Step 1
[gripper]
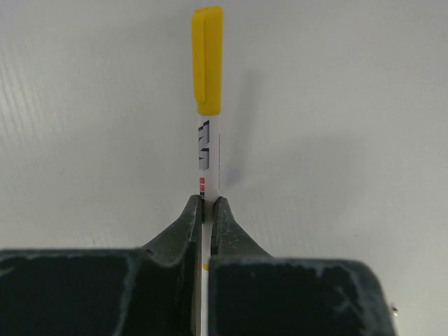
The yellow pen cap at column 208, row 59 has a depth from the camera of 11.0 cm.
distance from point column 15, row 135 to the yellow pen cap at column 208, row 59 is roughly 12.7 cm
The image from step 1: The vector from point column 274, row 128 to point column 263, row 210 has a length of 5.9 cm.
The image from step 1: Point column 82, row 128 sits 16.5 cm from the camera.
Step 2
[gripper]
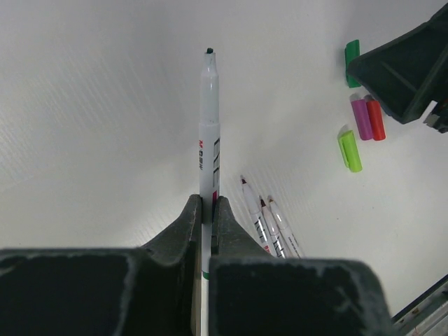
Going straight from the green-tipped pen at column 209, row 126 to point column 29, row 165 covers 15.5 cm.
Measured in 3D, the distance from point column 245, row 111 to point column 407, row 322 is 33.9 cm.
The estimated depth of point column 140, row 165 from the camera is 21.9 cm.
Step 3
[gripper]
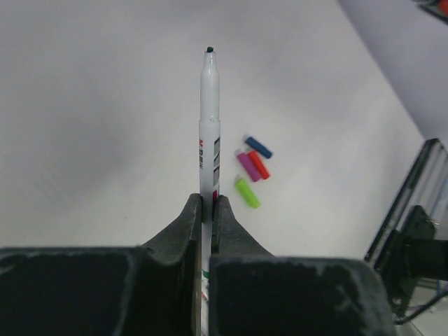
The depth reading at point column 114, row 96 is 29.3 cm.
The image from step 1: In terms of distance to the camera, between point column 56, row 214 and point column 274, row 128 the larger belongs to point column 274, row 128.
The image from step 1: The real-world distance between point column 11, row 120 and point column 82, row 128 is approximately 3.8 cm.
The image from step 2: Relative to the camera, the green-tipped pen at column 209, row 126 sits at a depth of 12.2 cm.
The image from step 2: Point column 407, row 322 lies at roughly 34.2 cm from the camera.
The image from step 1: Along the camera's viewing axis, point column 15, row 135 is 15.7 cm out.
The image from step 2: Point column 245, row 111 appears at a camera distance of 23.9 cm.
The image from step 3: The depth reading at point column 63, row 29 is 28.1 cm.
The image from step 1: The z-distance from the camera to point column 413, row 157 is 22.7 cm.
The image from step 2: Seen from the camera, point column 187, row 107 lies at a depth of 22.4 cm.
